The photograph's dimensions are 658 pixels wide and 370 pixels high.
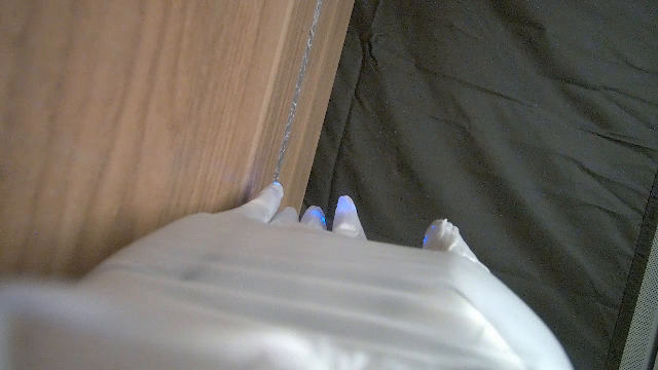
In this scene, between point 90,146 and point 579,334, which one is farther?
point 579,334

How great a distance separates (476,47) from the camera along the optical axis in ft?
1.800

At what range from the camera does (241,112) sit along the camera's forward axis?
15.9 cm

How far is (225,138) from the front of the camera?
0.149m

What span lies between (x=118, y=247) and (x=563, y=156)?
2.575ft

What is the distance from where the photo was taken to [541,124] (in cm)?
54.7

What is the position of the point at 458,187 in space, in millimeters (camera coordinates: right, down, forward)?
(293, -11, 537)

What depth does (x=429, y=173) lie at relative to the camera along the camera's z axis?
0.536m

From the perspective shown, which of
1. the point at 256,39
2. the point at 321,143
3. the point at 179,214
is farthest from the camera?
the point at 321,143

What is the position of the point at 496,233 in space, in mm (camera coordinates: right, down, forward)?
(382, 89, 536)

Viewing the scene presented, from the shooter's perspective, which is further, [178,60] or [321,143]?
[321,143]

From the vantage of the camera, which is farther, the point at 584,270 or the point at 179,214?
the point at 584,270

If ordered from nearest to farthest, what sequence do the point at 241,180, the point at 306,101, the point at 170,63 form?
the point at 170,63
the point at 241,180
the point at 306,101

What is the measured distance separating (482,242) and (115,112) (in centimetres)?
63.8

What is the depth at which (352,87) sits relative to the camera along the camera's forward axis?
0.535 metres

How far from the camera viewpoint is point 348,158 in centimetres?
53.5

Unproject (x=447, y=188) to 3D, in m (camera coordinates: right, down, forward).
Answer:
(0.268, -0.009, 0.536)

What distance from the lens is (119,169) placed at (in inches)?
3.33

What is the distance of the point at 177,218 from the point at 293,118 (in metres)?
0.192

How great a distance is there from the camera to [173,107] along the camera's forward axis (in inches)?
3.98

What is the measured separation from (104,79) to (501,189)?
0.661 meters

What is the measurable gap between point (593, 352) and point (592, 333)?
4.0 centimetres

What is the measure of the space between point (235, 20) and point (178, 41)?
46mm
